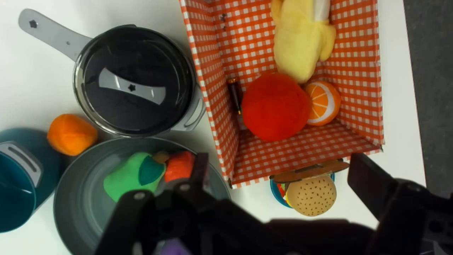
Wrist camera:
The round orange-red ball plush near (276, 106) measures 0.079 metres across.
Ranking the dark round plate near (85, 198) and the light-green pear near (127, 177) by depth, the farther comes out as the dark round plate.
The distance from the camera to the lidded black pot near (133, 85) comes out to 0.253 metres.
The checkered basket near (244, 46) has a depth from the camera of 0.338 metres.
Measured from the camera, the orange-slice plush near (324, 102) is 0.314 metres away.
